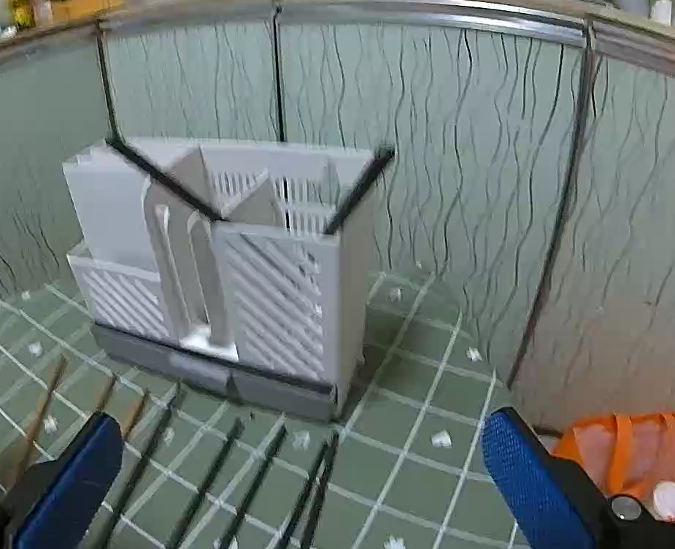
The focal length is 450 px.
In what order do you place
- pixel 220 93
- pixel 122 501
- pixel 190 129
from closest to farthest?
1. pixel 122 501
2. pixel 220 93
3. pixel 190 129

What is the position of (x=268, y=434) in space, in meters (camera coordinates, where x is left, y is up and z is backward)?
(0.052, -0.123, -0.327)

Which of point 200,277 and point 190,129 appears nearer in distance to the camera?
point 200,277

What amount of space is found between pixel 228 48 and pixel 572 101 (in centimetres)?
53.7

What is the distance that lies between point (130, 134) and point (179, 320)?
722 mm

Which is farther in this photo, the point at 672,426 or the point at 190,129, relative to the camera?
the point at 190,129

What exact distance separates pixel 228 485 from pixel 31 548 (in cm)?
25.6

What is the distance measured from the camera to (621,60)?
416 mm

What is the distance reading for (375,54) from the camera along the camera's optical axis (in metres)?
0.58

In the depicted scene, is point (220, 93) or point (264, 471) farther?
point (220, 93)

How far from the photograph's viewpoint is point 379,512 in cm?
27.5

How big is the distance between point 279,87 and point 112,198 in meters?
0.44

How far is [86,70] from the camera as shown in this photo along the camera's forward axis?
777mm

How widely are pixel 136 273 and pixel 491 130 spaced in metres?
0.48

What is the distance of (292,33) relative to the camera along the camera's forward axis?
61.2cm

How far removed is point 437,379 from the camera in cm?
37.9

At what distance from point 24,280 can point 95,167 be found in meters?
0.67

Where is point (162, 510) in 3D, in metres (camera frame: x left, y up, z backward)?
(0.120, -0.165, -0.266)

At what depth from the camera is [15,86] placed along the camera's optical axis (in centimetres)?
63.8

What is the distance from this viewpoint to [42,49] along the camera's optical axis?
0.66m

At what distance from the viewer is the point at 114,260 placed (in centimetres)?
34.8

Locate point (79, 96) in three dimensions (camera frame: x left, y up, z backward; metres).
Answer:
(0.536, 0.387, -0.787)

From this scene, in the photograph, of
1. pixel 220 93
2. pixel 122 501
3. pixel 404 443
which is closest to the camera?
pixel 122 501
